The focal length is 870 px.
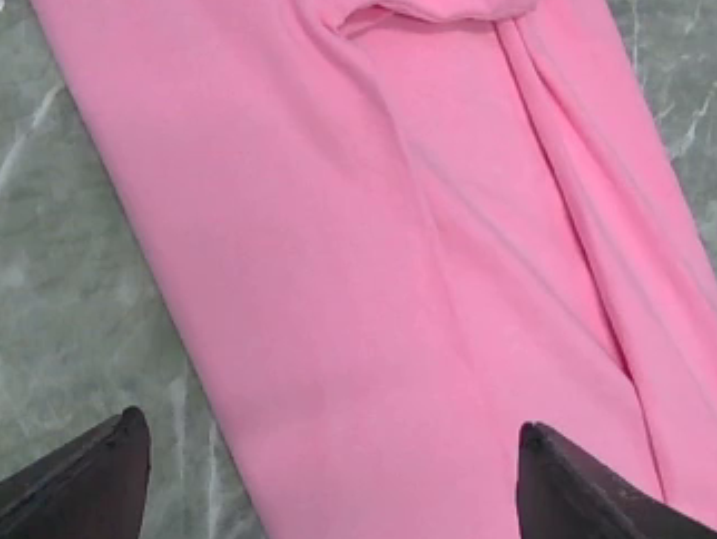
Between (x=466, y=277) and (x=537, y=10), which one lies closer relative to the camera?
(x=466, y=277)

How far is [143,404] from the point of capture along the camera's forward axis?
29.5 centimetres

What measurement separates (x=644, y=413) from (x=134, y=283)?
0.783ft

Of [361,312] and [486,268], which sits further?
[486,268]

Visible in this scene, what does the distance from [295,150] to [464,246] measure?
3.24 inches

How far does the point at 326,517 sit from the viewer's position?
317mm

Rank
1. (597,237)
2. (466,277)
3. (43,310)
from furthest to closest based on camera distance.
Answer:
1. (597,237)
2. (466,277)
3. (43,310)

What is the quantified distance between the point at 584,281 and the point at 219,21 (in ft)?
0.634

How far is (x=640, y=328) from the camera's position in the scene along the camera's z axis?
39.7 centimetres

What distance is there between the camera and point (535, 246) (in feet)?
1.259

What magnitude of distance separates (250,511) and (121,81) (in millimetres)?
157

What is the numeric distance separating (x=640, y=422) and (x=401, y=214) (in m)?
0.151

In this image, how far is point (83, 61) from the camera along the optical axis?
0.997 feet

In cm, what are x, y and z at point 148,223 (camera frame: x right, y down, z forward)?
(-7.3, -1.5, 30.4)

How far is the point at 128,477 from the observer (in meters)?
0.137

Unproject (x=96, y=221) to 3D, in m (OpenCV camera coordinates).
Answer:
(-0.089, -0.016, 0.299)

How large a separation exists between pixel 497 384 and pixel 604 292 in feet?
0.238

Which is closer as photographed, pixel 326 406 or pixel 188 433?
pixel 188 433

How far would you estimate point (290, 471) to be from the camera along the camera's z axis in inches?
12.33

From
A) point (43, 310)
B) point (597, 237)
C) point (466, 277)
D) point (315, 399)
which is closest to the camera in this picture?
point (43, 310)

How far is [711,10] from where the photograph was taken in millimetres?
468

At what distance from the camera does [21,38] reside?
0.977 feet

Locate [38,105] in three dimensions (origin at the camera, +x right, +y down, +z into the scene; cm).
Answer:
(-10.7, -5.4, 29.6)
